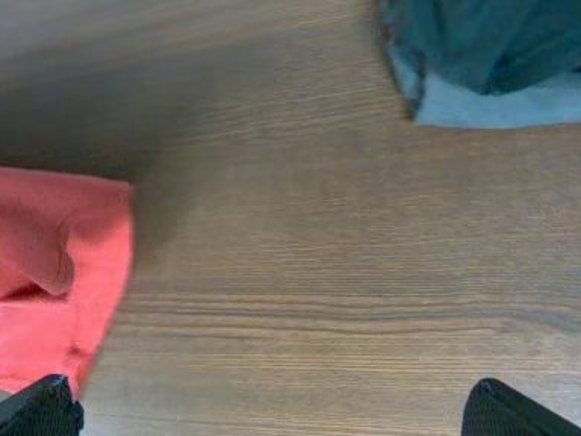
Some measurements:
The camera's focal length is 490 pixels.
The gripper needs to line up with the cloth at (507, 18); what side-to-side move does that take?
Approximately 153 mm right.
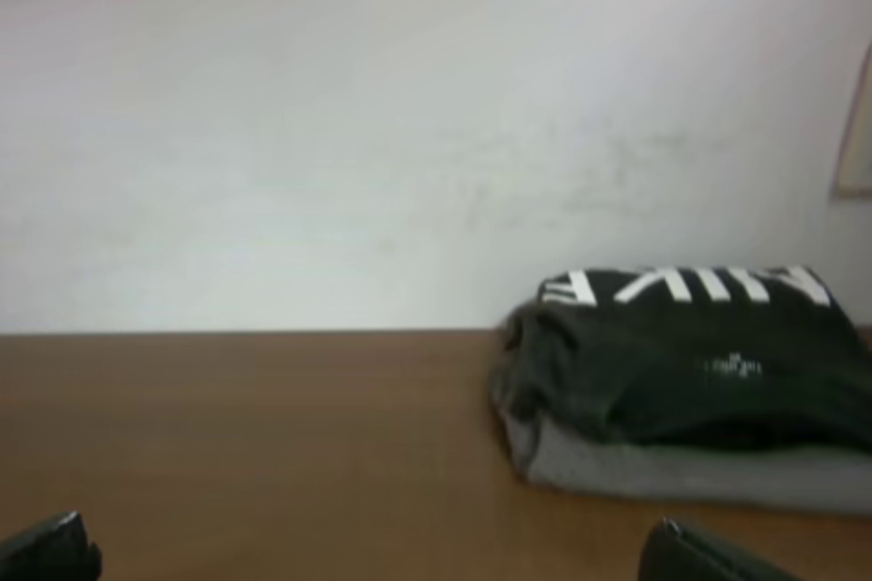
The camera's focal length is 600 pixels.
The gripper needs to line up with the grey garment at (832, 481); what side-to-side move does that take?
Approximately 288 mm right.
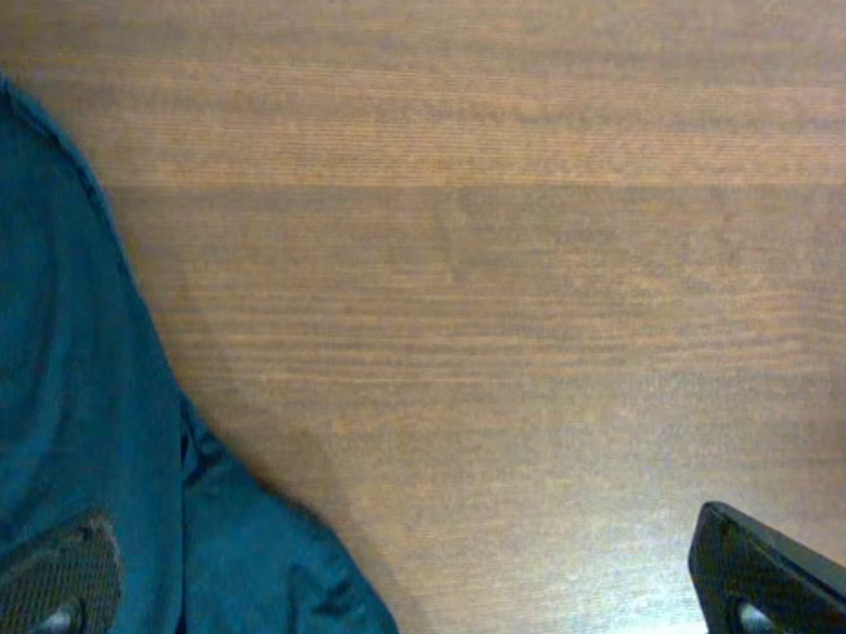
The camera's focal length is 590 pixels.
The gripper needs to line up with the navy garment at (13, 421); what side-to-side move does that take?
Approximately 178 mm left.
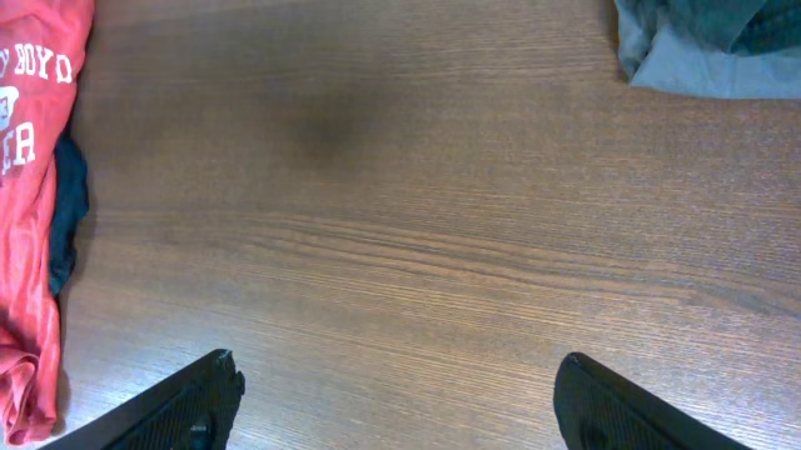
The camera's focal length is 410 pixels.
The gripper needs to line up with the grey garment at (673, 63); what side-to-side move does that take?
Approximately 196 mm right.
